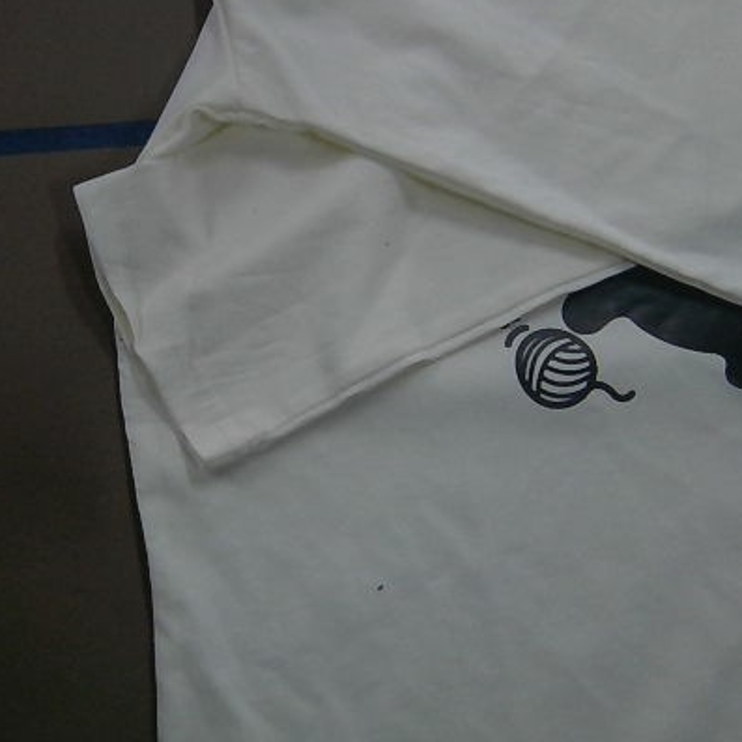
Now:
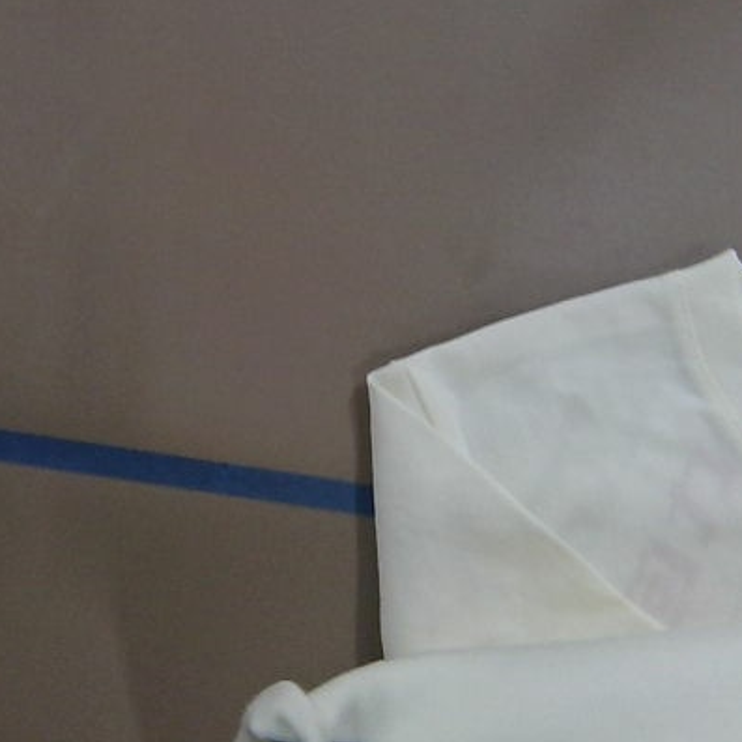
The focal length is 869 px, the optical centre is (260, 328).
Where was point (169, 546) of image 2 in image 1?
[39, 197]
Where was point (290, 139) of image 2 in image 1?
out of view
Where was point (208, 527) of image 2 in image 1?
[68, 176]
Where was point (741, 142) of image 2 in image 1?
out of view
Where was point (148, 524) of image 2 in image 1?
[17, 184]
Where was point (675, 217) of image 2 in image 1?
out of view
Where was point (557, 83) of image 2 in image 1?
out of view
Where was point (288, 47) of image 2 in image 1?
out of view
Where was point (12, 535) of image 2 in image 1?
out of view
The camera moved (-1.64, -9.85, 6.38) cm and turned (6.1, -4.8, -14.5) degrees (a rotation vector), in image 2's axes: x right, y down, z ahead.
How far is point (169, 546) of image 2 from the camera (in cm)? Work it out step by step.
Match in image 1: (39, 197)
Lens distortion: small
With the camera's turn undone = (39, 197) rotated by (-6.1, 4.8, 14.5) degrees = (144, 250)
Disparity in y = 250 - 546 = -296 px
Pixels from centre = 250 - 328 = -78 px
Depth = (focal length * move down - pixels from centre * move ahead) / disparity = (869 * (-9.85) - (-78) * 6.38) / (-296) = (-8559.65 - (-497.64)) / (-296) = -8062.01 / (-296) = 27.2 cm
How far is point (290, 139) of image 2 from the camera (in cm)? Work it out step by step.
Match in image 1: out of view, so can't triangulate
Depth ≈ 31.9 cm
